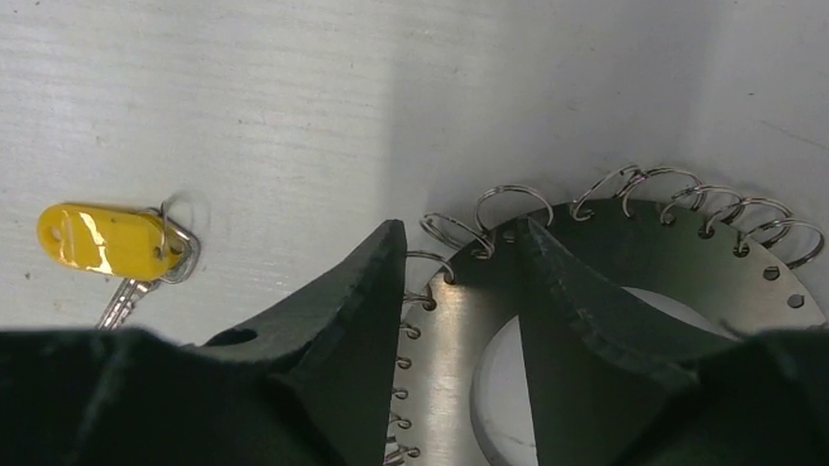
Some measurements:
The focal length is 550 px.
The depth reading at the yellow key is 175 mm.
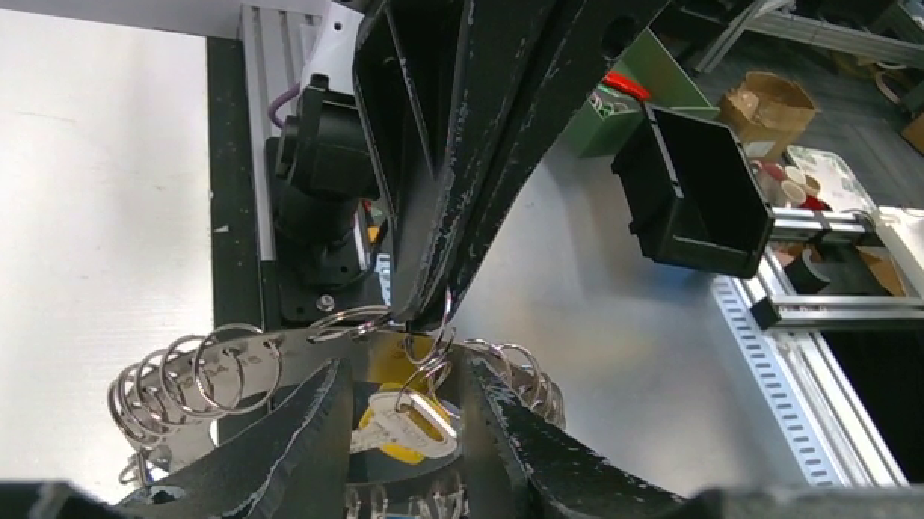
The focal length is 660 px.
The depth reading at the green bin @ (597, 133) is 709 mm.
